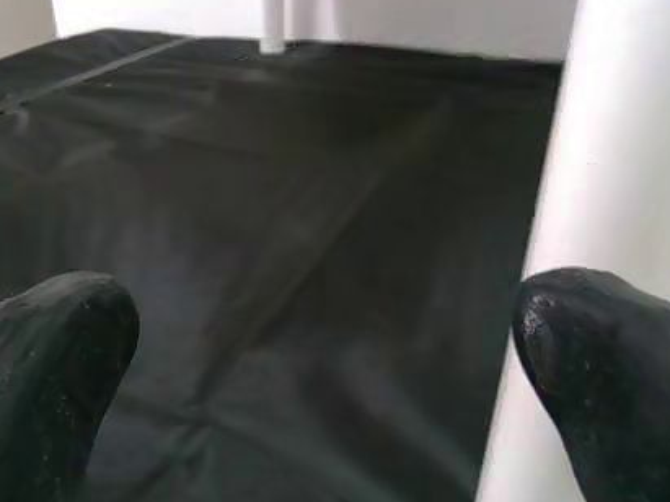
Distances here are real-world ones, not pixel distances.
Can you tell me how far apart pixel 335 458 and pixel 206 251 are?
145mm

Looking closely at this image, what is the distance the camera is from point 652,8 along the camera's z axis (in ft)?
0.359

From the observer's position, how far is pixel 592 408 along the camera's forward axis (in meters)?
0.082

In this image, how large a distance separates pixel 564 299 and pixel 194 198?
321mm

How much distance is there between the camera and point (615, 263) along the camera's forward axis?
126 mm

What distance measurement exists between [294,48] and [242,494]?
0.596m

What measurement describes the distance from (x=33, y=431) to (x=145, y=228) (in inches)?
11.39

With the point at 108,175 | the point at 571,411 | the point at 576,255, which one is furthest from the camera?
the point at 108,175

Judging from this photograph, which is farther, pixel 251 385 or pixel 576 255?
pixel 251 385

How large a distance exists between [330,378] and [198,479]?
0.213 feet

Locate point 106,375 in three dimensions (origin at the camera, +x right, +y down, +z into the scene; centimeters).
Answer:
(-3.1, 1.7, 8.7)

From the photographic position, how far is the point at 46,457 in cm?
6.8

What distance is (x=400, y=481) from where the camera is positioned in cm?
21.0

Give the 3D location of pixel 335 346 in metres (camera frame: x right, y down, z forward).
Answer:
(-0.001, 0.038, 0.266)

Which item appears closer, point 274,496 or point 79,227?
point 274,496

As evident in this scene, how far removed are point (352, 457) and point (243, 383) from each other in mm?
50

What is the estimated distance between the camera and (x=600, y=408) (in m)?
0.080

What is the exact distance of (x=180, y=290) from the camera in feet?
0.961

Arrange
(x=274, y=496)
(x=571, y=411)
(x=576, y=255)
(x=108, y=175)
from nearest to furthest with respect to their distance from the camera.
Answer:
(x=571, y=411), (x=576, y=255), (x=274, y=496), (x=108, y=175)

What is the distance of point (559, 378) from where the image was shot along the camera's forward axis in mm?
89

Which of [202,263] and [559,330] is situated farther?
[202,263]

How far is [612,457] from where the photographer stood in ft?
0.259

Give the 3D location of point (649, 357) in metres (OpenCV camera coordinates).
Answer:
(0.033, 0.011, 0.074)
